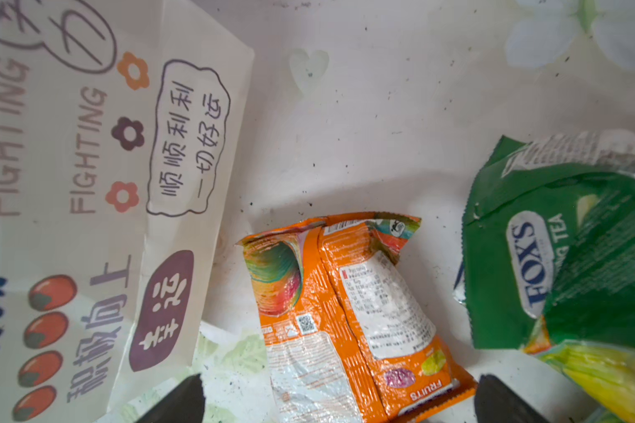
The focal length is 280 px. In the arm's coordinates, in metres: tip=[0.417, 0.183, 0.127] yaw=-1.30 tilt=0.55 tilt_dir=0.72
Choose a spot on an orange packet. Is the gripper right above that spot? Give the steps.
Orange packet: pixel (365, 372)
Spot straight below the gripper: (369, 326)
Offset right in the picture ≈ -0.004 m
Offset up in the picture ≈ -0.028 m
Picture right, in the arm's axes = (cos(yaw), sin(yaw)) = (cos(-1.30), sin(-1.30)) = (0.267, -0.964)
Picture up, in the arm's axes = (-sin(yaw), cos(yaw)) = (0.964, 0.267)
Move = offset right * picture right + offset up * picture up = -0.004 * (0.267, -0.964) + (-0.028) * (0.964, 0.267) = (-0.028, -0.004) m
New position = tip + move = (0.417, 0.183) + (-0.028, -0.004) = (0.389, 0.179) m
Length of the move = sqrt((-0.028)^2 + (-0.004)^2) = 0.028 m
Lined up (within 0.02 m)? 0.028 >= 0.02, so no
